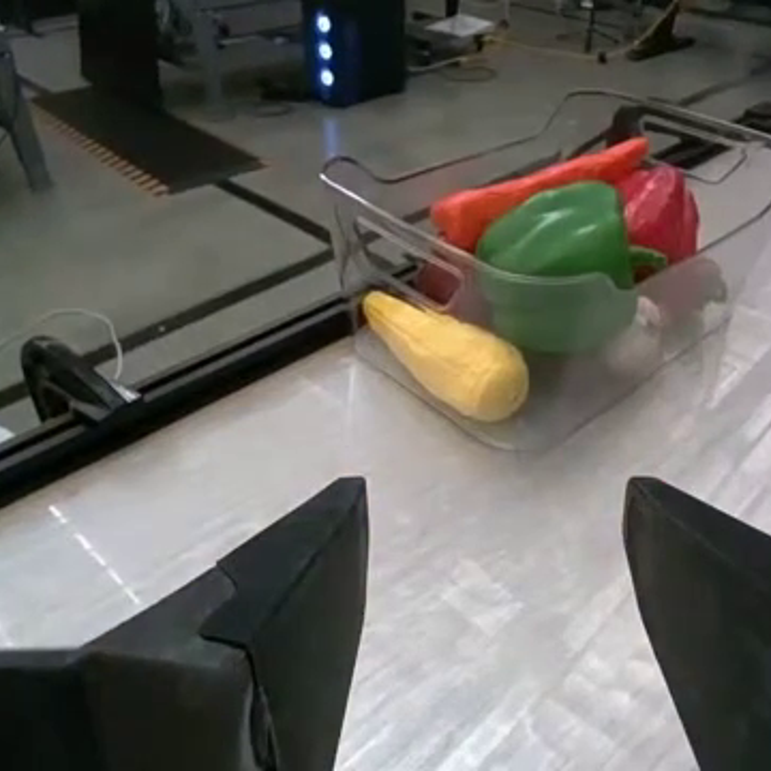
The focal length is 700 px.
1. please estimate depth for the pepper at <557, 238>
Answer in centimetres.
32.4
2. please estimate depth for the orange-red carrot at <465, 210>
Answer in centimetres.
40.8
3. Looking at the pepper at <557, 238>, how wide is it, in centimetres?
7.4
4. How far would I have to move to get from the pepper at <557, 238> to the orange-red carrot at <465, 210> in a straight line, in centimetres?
9.9
